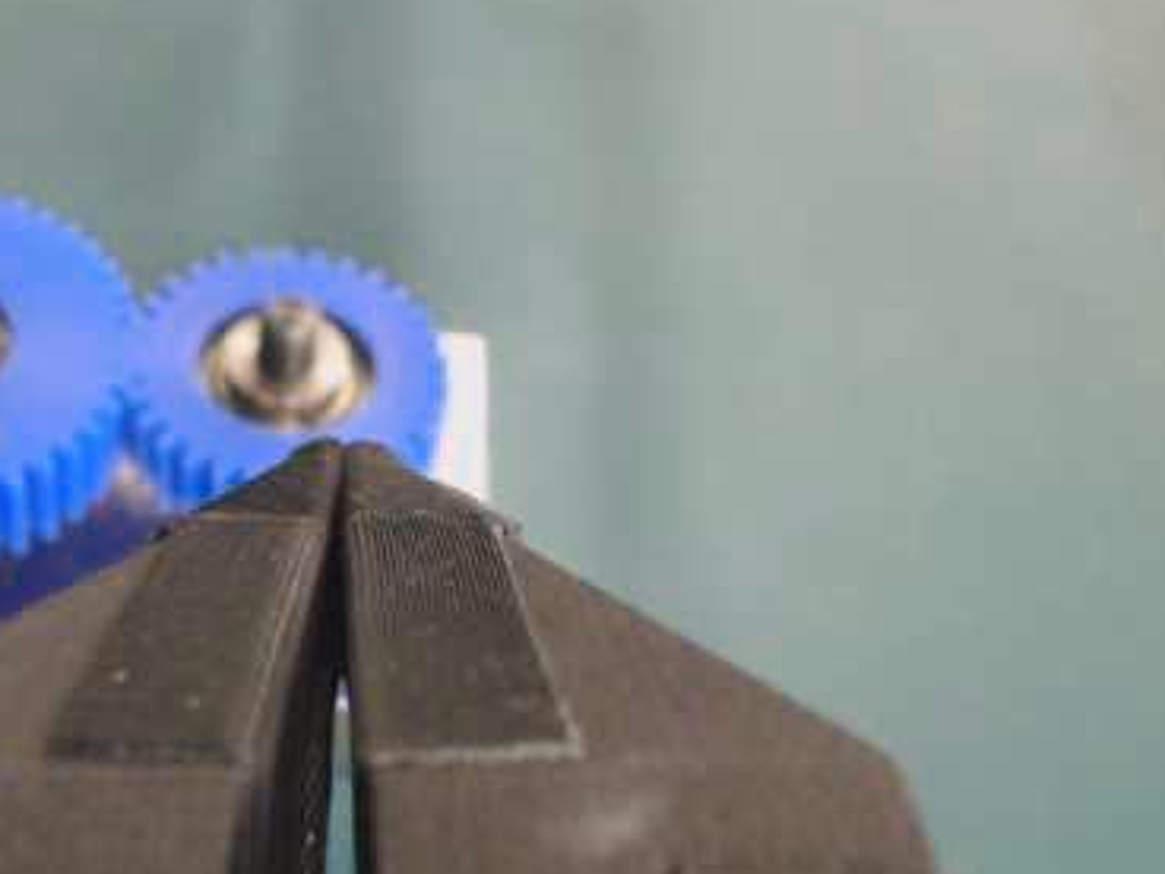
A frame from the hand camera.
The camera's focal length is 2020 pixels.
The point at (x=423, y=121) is 0.0 centimetres above the table.
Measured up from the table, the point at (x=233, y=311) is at 6.5 centimetres.
